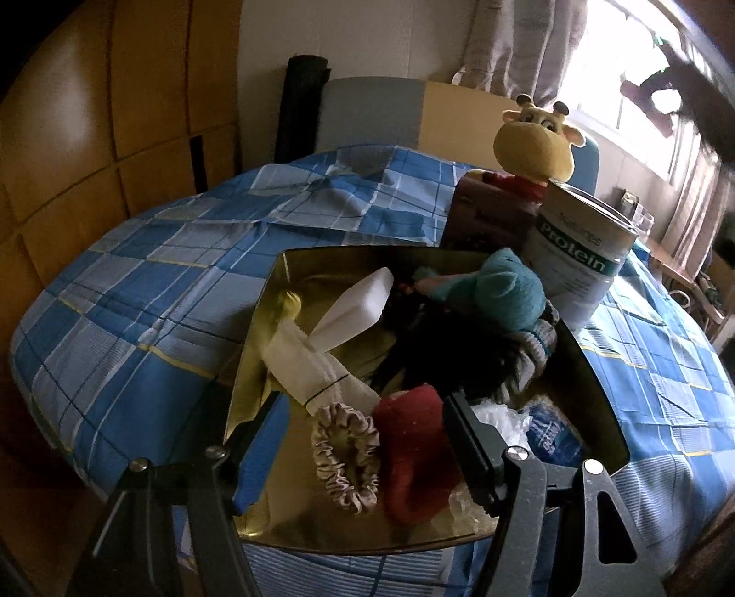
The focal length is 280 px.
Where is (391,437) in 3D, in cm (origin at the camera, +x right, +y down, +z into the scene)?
(1.6, 7.2, 16.2)

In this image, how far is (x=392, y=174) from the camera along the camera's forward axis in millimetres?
597

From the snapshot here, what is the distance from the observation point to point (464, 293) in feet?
0.718

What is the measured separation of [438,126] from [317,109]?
46.3 cm

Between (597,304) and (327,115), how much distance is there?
1.008 m

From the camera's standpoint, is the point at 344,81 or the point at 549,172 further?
the point at 344,81

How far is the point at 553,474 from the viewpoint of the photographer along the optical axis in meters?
0.064

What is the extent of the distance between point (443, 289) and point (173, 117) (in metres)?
1.110

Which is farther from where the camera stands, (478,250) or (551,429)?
(478,250)

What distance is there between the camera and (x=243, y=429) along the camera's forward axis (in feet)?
0.280

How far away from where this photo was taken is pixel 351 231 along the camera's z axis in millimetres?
417

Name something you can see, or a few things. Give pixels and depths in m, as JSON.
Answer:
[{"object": "red sock", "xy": [414, 455], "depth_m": 0.152}, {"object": "teal plush", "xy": [506, 294], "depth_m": 0.192}, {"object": "protein tin", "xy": [581, 262], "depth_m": 0.218}, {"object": "gold tray", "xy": [257, 335], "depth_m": 0.219}, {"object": "pale scrunchie", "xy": [346, 462], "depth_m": 0.169}, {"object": "giraffe toy", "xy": [535, 143], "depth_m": 0.233}]

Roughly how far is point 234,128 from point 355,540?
1.491 meters

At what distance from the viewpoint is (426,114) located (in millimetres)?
771

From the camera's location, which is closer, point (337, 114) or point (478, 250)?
point (478, 250)

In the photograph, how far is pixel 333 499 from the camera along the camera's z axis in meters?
0.158

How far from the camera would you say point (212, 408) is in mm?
203

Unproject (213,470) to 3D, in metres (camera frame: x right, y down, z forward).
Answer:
(-0.043, 0.042, 0.063)
